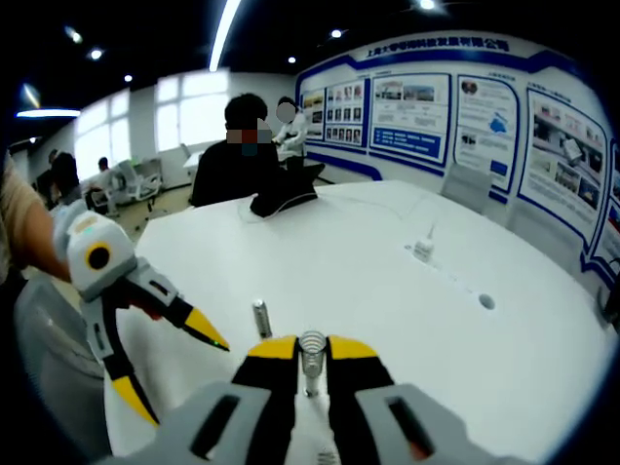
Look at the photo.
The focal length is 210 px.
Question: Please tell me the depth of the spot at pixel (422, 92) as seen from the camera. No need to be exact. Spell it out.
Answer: one hundred sixty-two centimetres

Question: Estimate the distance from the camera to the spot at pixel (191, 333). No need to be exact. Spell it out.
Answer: fifteen centimetres

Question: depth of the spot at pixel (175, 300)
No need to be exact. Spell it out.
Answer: fifteen centimetres

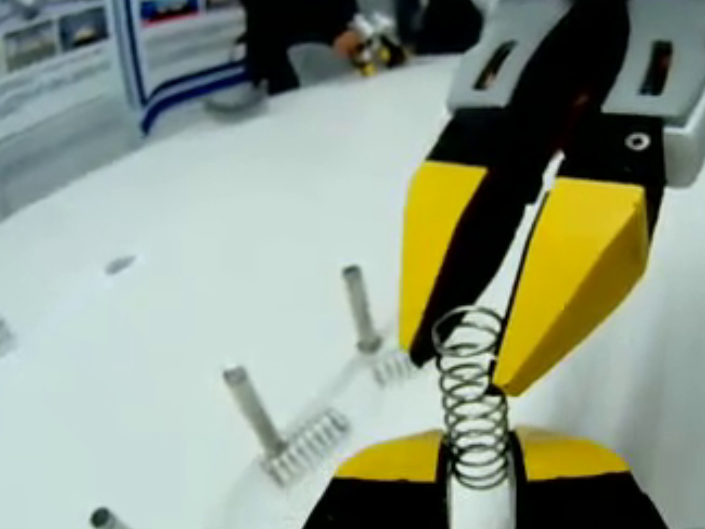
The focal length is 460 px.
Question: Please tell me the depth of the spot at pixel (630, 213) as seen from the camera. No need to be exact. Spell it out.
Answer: eight centimetres

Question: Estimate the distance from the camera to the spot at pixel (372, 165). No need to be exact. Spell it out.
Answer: fifty-nine centimetres

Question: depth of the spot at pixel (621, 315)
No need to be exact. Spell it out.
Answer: twenty-six centimetres

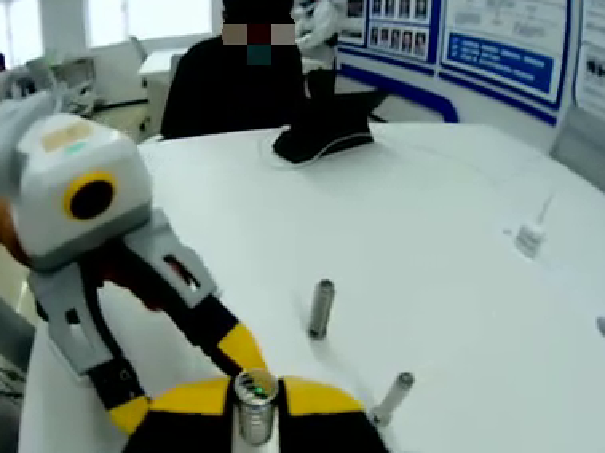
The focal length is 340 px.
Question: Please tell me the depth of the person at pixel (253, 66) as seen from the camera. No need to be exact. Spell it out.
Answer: eighty-nine centimetres

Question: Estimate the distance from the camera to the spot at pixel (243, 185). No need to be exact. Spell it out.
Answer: forty-nine centimetres

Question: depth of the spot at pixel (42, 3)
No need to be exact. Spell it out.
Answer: two hundred sixty-nine centimetres

